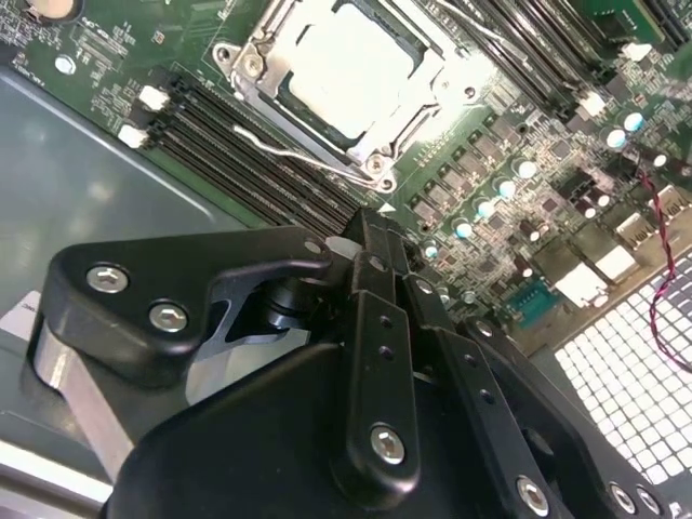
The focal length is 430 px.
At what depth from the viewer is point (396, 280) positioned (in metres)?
0.13

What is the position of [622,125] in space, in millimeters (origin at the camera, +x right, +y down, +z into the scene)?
(126, -60, 193)

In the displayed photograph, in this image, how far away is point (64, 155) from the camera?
0.20 meters

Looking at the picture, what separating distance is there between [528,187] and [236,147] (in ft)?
0.47

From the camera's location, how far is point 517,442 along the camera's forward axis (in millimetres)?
74

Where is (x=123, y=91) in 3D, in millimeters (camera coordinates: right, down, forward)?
(-99, -75, 191)

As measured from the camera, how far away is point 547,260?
22.4cm

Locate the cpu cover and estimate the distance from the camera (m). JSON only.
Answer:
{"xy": [261, 67], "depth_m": 0.181}

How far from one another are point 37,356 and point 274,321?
0.163ft

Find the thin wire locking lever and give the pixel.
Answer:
[304,159]

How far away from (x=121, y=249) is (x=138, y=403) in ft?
0.09

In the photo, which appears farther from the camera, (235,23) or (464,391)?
(235,23)

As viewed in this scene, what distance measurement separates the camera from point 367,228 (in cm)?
14.4

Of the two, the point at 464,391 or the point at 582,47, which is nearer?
the point at 464,391

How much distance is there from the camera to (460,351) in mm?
94

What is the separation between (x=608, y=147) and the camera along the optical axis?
0.670 feet

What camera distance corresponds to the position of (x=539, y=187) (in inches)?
8.45

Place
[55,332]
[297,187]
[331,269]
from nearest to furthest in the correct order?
[55,332]
[331,269]
[297,187]

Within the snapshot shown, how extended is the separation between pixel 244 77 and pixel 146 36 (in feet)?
0.15
